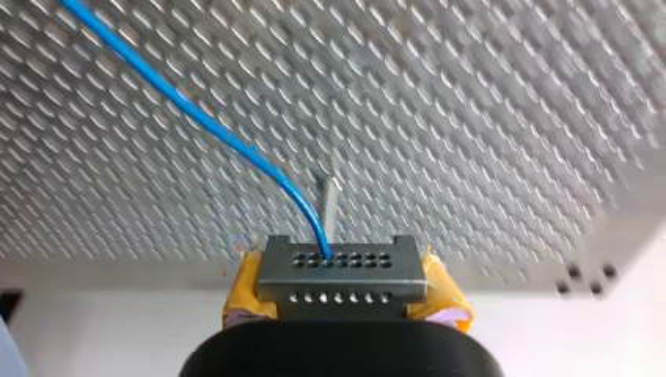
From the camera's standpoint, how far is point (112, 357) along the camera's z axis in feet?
1.866

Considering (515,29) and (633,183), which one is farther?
(633,183)

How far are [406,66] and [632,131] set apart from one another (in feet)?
0.478

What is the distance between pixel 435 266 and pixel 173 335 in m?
0.469

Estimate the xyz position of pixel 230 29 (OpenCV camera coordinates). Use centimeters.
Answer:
(-5.4, -9.0, 24.6)

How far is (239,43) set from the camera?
0.826 ft

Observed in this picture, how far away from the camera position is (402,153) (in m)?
0.308

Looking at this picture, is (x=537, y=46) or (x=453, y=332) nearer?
(x=453, y=332)

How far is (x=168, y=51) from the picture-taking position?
0.258 meters

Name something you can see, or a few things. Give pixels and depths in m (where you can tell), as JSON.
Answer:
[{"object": "connector", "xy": [338, 272], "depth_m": 0.126}, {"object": "blue cable", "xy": [209, 124]}]

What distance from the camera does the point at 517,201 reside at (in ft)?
1.114

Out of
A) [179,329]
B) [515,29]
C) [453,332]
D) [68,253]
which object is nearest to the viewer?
[453,332]

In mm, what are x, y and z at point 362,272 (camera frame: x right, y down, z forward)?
(7, 19, 126)

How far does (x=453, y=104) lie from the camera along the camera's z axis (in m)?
0.277

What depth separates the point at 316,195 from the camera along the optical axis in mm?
343

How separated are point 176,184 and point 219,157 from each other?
4.5cm

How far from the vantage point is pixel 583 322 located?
0.473 m

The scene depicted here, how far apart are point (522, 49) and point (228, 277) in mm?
309
